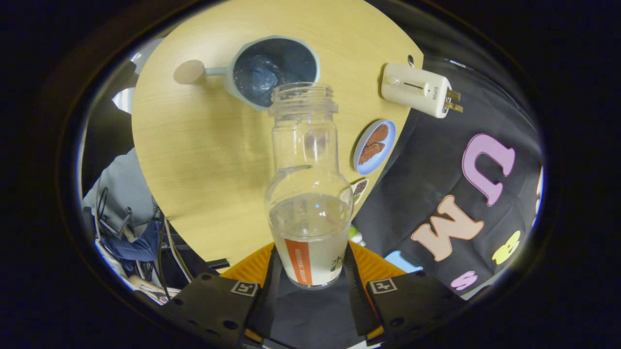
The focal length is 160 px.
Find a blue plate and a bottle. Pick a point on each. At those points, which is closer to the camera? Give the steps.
Blue plate: at (369, 166), depth ≈ 50.3 cm
Bottle: at (309, 195), depth ≈ 8.7 cm
Comparison: 8.7 < 50.3
Closer: bottle
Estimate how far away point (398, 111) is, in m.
0.432
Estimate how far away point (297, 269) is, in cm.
10.9
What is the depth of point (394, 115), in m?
0.432
